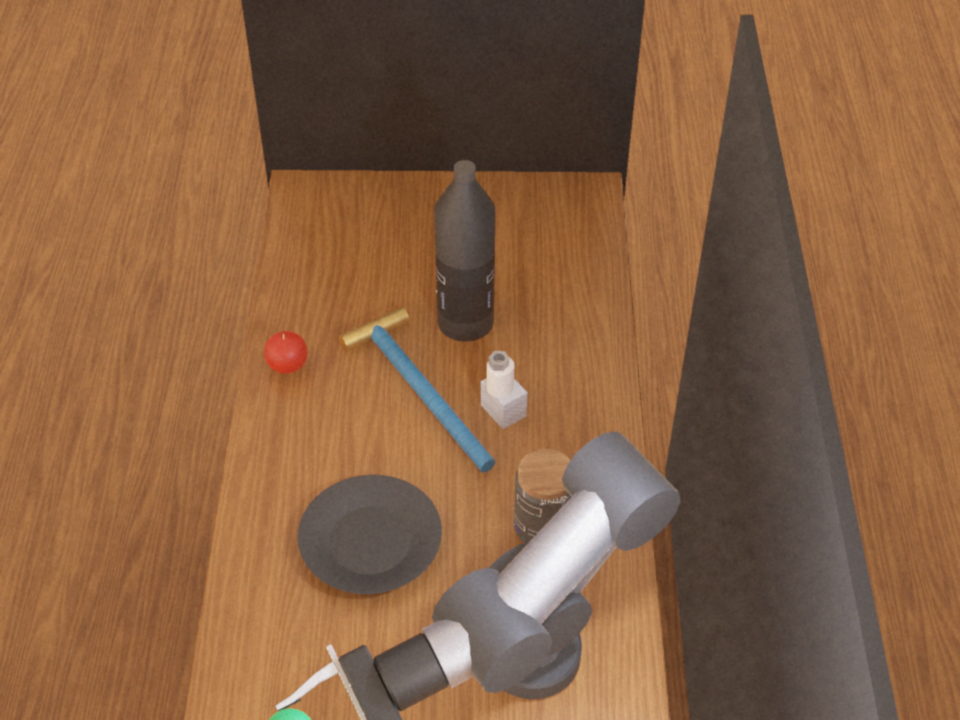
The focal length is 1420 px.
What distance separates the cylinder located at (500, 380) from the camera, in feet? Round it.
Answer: approximately 7 feet
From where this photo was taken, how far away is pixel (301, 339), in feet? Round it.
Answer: approximately 7 feet
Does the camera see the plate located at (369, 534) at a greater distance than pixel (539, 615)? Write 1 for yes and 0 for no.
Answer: 1
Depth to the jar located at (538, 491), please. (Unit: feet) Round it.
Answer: approximately 6 feet
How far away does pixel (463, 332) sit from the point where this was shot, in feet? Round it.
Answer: approximately 7 feet
